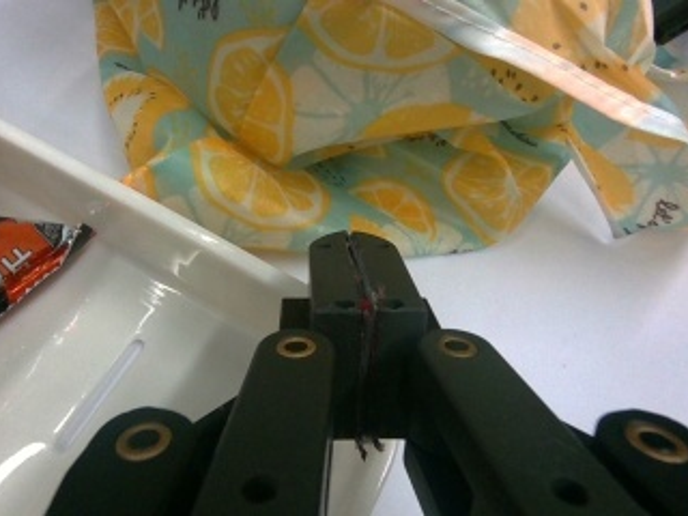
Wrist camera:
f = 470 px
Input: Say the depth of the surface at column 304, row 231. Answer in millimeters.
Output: 140 millimeters
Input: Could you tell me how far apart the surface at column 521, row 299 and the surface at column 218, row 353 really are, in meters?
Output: 0.103 meters
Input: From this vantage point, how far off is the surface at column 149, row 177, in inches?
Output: 4.7 inches
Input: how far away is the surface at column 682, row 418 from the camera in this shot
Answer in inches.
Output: 6.1 inches
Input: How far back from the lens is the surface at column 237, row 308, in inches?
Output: 5.3 inches
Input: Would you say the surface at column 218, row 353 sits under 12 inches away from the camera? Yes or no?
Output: yes
